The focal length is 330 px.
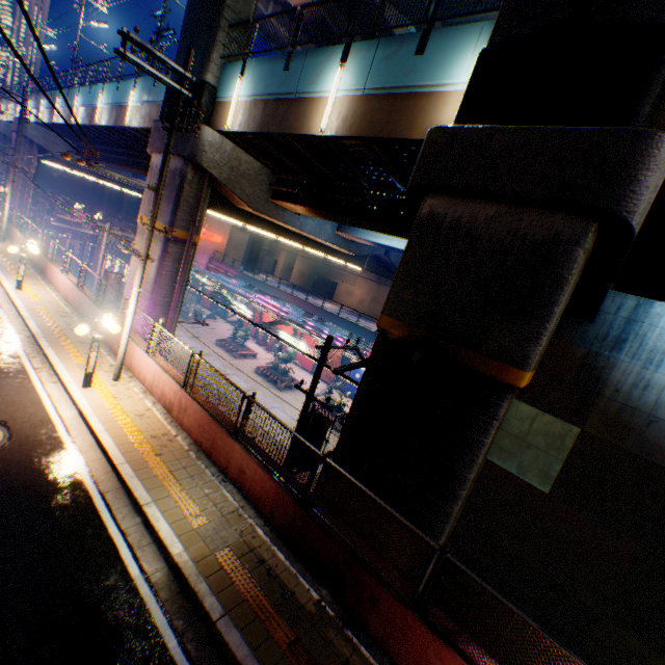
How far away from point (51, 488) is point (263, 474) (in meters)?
4.16

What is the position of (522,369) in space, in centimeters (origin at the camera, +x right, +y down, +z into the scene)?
(347, 68, 609)

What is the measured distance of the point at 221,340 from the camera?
35.8 meters

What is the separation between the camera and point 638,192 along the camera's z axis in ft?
17.1

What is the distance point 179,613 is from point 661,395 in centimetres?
1563

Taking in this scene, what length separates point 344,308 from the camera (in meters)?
57.5

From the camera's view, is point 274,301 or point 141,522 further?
point 274,301

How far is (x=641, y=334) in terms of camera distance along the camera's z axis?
1212 centimetres

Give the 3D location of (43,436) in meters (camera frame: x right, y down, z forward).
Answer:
(-6.86, 2.47, 7.88)

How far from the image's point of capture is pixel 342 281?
60688 mm

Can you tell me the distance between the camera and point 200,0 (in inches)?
525

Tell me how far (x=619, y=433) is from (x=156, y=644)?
15.2m

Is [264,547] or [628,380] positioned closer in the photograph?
[264,547]

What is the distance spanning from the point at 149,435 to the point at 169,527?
309cm

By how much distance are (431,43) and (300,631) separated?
12569 millimetres

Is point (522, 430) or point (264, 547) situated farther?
point (522, 430)

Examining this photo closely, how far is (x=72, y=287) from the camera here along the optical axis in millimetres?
15844

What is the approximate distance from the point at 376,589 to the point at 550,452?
11333mm

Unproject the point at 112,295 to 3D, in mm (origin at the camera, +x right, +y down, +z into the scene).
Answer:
(-13374, -2245, 20234)

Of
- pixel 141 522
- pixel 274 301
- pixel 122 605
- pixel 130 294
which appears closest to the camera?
pixel 122 605

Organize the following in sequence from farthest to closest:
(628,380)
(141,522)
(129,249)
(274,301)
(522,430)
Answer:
(274,301) > (522,430) > (628,380) > (129,249) > (141,522)

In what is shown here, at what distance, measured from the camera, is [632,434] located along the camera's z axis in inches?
478

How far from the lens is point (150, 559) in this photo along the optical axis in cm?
597
